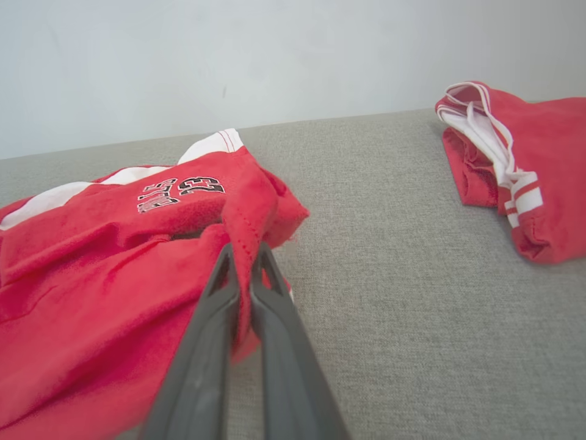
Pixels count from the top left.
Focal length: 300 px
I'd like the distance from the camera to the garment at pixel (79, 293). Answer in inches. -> The depth is 5.9 inches.
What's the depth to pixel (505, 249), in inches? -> Its depth is about 7.5 inches.
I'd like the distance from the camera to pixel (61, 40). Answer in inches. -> Roughly 18.6 inches from the viewpoint.
